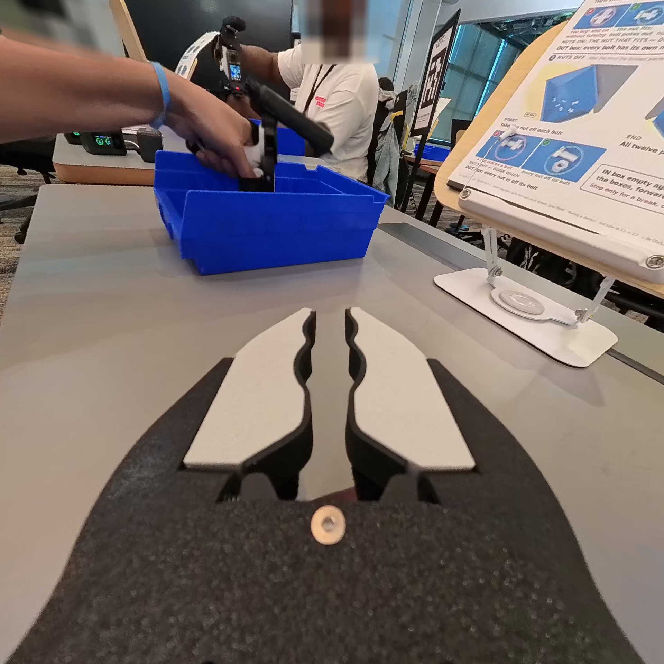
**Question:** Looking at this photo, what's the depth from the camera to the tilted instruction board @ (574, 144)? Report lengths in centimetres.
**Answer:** 29.5 centimetres.

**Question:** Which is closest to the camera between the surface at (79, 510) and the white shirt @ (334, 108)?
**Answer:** Closer: the surface at (79, 510)

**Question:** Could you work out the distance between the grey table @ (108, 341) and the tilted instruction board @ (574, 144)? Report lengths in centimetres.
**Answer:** The distance is about 49.8 centimetres.

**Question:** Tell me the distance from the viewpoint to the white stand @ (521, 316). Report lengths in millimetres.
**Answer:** Around 391 millimetres.

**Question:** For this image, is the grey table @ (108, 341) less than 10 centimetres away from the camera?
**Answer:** No.

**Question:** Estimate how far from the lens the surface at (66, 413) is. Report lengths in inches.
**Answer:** The camera is 7.3 inches from the surface at (66, 413).

